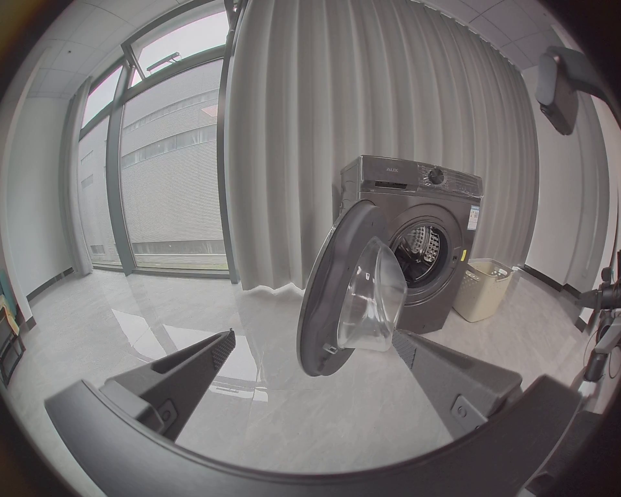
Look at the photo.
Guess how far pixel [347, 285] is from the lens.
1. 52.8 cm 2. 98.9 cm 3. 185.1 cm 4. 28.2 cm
4
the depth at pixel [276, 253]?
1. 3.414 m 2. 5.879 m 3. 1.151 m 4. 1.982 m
3
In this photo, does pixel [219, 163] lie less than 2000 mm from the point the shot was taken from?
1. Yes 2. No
1
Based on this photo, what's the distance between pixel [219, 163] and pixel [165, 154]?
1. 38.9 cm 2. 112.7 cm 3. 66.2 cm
3
